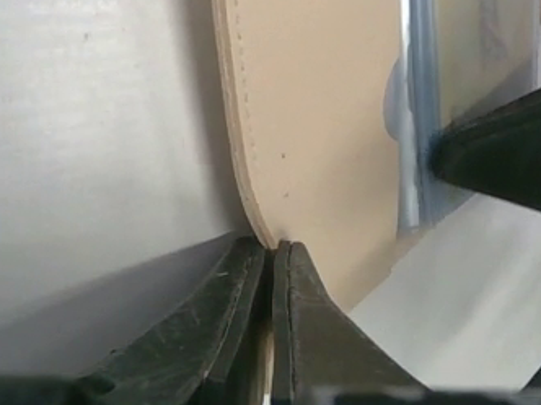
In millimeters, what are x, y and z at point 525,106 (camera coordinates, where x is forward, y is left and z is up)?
(196, -72, 27)

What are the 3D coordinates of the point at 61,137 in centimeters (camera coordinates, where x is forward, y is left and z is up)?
(11.4, 3.3, 1.0)

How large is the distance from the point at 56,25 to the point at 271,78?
44mm

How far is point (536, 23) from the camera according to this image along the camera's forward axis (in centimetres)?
23.7

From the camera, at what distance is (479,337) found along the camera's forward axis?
270 millimetres

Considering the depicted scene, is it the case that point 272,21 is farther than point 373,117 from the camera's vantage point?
No

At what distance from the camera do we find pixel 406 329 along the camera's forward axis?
0.719 feet

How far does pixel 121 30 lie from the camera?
11.9 cm

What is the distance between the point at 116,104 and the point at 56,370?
46 millimetres

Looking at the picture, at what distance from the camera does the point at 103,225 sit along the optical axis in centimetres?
12.4

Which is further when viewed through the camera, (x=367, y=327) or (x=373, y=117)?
(x=367, y=327)

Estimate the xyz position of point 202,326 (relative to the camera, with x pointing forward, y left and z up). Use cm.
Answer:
(9.6, 0.9, -1.7)

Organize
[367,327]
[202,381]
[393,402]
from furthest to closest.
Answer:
1. [367,327]
2. [202,381]
3. [393,402]

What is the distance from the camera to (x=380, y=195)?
0.178 m

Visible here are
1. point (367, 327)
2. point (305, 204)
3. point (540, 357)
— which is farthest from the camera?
point (540, 357)

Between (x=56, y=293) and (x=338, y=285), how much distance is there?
7.5 centimetres

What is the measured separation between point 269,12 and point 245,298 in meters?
0.057

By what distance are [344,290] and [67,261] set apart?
0.256ft

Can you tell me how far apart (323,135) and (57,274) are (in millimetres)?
64

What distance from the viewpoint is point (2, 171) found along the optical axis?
0.108m

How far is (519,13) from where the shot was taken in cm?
22.3

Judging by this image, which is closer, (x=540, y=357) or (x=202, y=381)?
(x=202, y=381)

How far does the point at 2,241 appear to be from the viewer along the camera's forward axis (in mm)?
110
